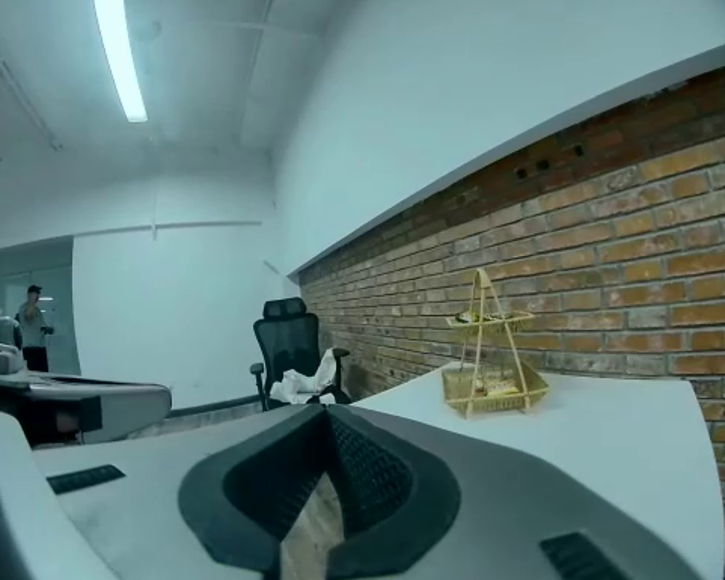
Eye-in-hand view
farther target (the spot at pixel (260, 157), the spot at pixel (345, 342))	the spot at pixel (260, 157)
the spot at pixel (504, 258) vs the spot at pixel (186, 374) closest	the spot at pixel (504, 258)
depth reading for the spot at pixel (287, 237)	2.2 meters
